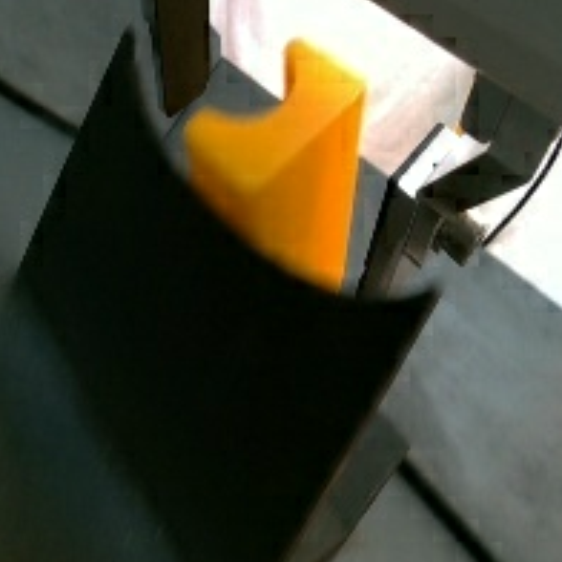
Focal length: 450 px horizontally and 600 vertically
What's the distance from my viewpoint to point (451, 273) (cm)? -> 40.8 cm.
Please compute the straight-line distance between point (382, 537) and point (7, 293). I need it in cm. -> 17.2 cm.
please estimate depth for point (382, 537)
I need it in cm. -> 20.6 cm.
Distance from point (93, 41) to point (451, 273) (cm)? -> 36.0 cm.
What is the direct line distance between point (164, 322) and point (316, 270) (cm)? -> 5.7 cm.
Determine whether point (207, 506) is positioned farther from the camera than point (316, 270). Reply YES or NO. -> NO.
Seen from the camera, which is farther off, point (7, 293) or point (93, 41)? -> Point (93, 41).
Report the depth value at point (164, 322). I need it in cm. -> 12.2 cm.
